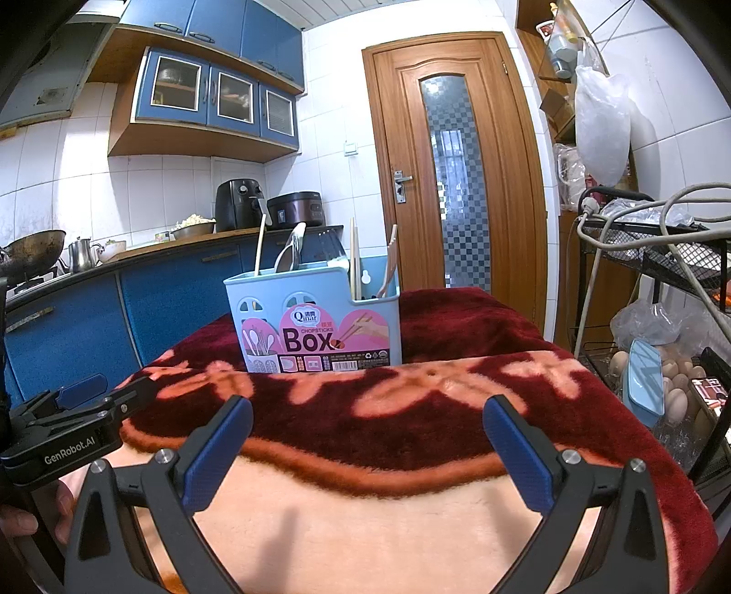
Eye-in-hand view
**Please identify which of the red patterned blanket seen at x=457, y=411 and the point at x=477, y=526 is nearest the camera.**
the point at x=477, y=526

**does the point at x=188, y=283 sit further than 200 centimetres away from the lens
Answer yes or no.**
no

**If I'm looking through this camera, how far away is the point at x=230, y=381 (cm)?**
27.9 centimetres

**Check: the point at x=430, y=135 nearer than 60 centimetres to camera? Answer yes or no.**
no

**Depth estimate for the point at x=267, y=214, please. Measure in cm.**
114.5 centimetres

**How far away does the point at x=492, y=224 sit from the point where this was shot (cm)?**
126.5 centimetres

